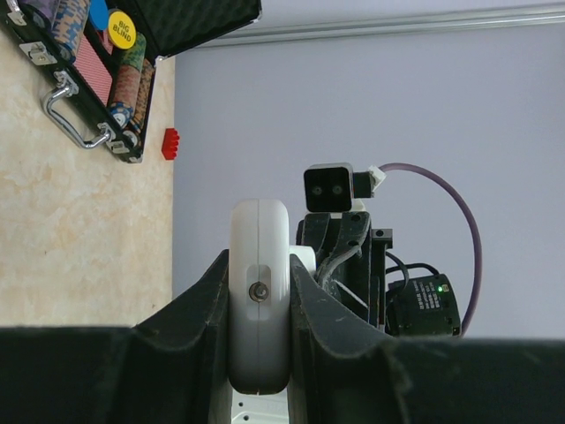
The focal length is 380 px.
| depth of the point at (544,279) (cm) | 85 |
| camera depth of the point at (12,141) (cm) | 37 |
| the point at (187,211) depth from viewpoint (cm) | 89 |
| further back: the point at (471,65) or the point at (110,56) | point at (471,65) |
